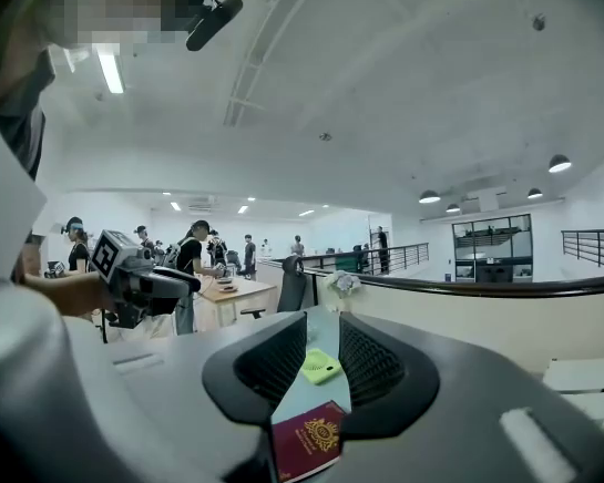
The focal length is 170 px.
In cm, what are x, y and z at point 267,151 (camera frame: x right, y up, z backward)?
(-65.5, 162.3, -279.7)

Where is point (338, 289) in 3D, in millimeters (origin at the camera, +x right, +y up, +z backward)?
(225, -305, -1016)

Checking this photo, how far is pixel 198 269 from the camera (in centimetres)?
180.2

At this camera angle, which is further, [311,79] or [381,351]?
[311,79]

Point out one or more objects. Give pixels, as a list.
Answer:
- book (308, 443)

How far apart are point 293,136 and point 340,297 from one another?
3118mm

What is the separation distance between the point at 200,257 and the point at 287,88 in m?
2.55

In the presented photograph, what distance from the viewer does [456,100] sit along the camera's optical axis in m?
1.49

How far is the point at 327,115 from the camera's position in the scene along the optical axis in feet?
8.11

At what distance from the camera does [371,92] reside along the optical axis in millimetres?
1874

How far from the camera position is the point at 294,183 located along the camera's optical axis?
10.144ft

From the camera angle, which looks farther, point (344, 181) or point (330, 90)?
point (344, 181)

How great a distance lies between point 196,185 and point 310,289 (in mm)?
2302

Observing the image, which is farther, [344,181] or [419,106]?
[344,181]

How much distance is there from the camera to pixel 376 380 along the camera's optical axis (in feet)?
0.21

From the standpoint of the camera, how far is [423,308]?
24.55 inches

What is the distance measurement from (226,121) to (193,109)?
57.4 centimetres

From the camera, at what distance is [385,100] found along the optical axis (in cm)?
196.3
